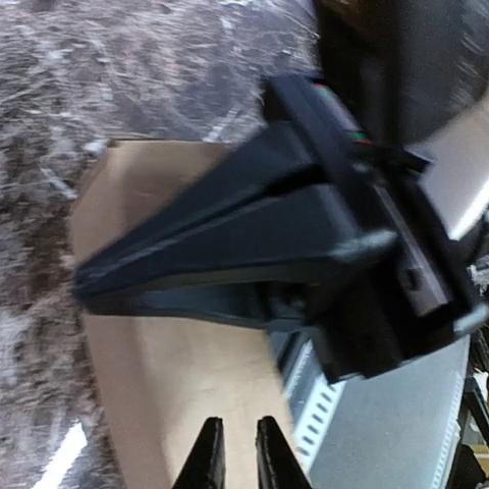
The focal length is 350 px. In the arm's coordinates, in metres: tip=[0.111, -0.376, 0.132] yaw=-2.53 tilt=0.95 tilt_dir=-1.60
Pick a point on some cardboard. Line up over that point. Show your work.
Cardboard: pixel (169, 374)
Going straight down, the gripper lands at: (245, 431)
Offset right in the image ≈ -0.006 m
Offset up in the image ≈ 0.015 m
Image right, in the arm's axes = (cos(yaw), sin(yaw)) = (cos(-2.53), sin(-2.53)) = (-0.819, -0.574)
Image up, in the arm's axes = (-sin(yaw), cos(yaw)) = (0.574, -0.819)
Move = offset right × image right + offset up × image up = -0.006 × (-0.819, -0.574) + 0.015 × (0.574, -0.819) = (0.014, -0.009) m
Goal = tip + move = (0.111, -0.376) + (0.014, -0.009) = (0.125, -0.385) m
Length of the move = √(0.014² + (-0.009)²) = 0.017 m
Lined up before the move (within 0.02 m)? 0.017 < 0.02, so yes
